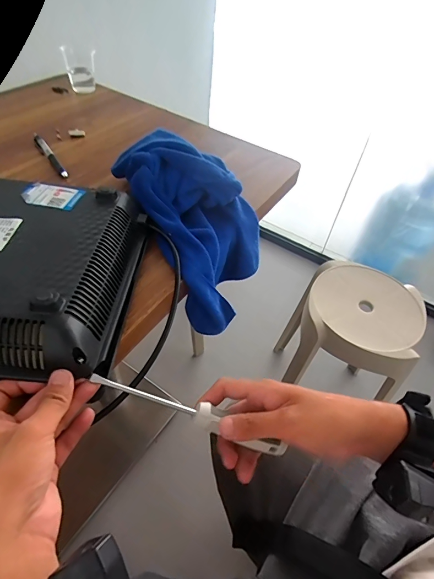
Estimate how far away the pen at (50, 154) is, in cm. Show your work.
Edges: (34, 134), (67, 179)
True size across the line of sight ≈ 9.0 cm
Size in pixels = √((67 - 34)² + (179 - 134)²) = 56 px
Focal length ≈ 360 px
Distance = focal length · true size / size in pixels = 360 · 9.0 / 56 = 57.9 cm
